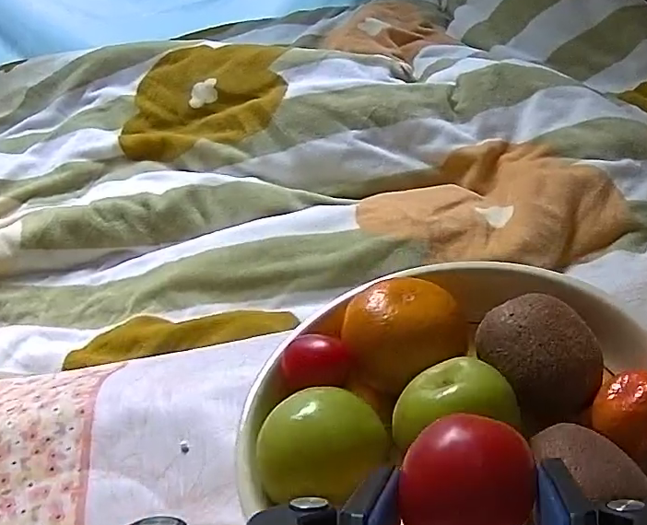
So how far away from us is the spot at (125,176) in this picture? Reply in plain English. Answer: Relative to the camera, the spot at (125,176) sits at a depth of 89.7 centimeters.
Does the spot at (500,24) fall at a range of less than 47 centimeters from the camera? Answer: No.
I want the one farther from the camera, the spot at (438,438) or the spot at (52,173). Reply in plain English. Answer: Checking the spot at (438,438) against the spot at (52,173), the farther from the camera turns out to be the spot at (52,173).
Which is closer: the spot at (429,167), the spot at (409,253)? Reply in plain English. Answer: When the spot at (429,167) and the spot at (409,253) are compared by distance to the camera, the closer is the spot at (409,253).
